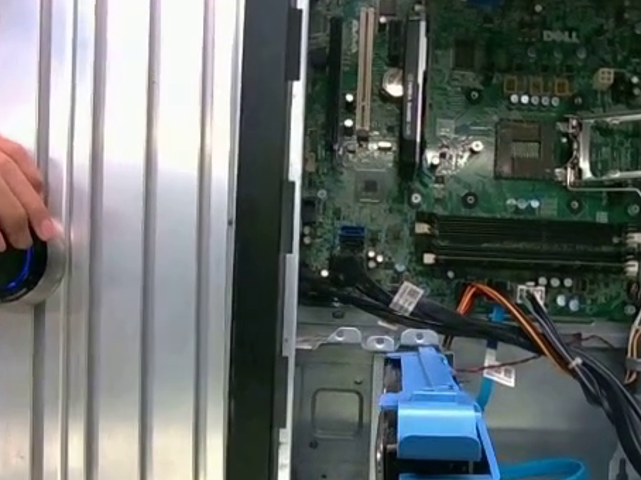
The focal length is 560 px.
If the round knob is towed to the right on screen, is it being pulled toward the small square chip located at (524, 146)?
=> yes
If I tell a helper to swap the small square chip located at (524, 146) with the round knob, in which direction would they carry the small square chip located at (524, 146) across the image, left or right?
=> left
